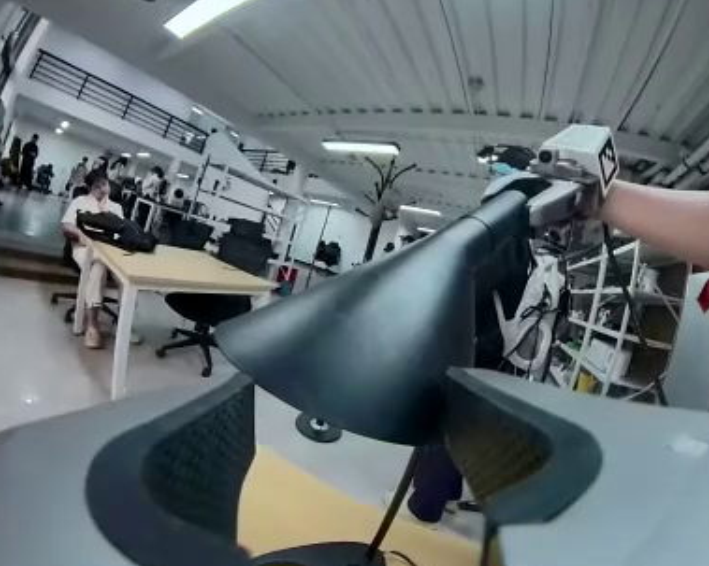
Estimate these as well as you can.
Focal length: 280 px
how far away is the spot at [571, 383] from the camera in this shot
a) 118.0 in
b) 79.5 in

a)

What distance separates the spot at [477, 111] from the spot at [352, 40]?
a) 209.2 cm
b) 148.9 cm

b)

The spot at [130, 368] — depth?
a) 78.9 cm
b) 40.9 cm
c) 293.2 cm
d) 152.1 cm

d)

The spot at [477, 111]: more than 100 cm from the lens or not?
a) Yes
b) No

a)

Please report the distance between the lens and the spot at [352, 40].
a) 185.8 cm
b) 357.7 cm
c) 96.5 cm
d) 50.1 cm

a)

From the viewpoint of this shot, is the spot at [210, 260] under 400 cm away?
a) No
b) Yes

b)

